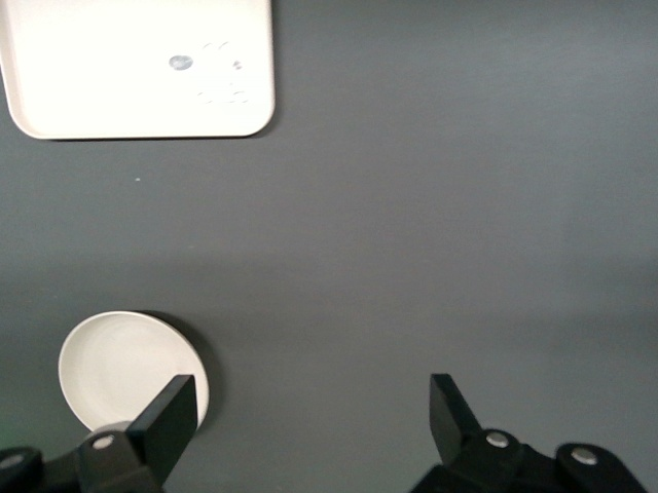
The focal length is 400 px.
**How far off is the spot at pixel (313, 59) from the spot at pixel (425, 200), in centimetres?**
19.6 centimetres

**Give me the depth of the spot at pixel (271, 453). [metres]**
0.544 metres

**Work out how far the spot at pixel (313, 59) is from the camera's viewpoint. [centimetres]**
42.3 centimetres

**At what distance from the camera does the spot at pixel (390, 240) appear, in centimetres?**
46.2 centimetres

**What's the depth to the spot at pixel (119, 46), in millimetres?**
434 millimetres

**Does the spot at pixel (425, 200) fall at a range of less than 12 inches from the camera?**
no

